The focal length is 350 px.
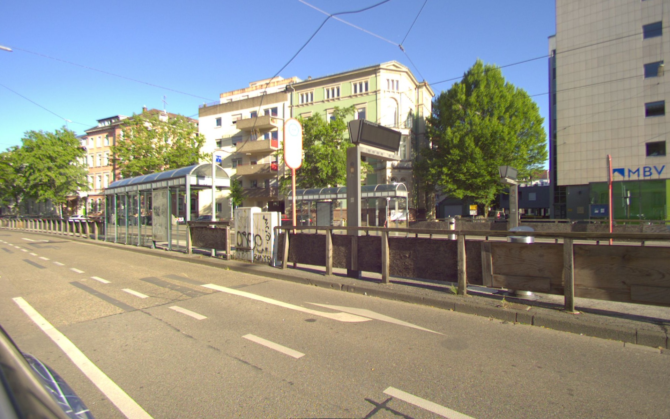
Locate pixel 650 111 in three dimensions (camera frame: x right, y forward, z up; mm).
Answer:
(30517, 33094, 8965)

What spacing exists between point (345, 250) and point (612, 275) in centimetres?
427

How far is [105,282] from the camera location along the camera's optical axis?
25.0ft

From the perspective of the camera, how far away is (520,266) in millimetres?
5002

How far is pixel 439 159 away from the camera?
30755 mm

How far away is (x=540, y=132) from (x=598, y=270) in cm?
3100

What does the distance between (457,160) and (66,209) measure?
228 feet

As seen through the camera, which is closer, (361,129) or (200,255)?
(361,129)

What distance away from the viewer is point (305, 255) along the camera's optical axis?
26.0ft

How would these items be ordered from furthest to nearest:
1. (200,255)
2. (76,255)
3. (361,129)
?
1. (76,255)
2. (200,255)
3. (361,129)

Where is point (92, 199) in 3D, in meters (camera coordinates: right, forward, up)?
(-40.87, 59.98, 1.50)

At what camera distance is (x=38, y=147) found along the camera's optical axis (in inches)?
2109

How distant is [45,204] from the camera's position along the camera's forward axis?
59.0 m

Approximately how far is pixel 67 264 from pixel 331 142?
83.1 feet

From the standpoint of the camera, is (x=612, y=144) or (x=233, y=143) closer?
(x=612, y=144)

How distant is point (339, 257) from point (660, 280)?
485 centimetres

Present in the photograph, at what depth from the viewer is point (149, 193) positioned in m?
15.8

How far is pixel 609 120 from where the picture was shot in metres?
31.2

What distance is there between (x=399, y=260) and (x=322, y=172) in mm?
26221

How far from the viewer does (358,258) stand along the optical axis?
22.8ft

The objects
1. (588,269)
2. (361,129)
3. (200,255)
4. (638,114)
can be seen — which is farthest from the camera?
(638,114)

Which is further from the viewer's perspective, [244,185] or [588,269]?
[244,185]

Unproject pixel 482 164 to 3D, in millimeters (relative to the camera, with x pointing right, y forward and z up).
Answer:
(12535, 28620, 3494)
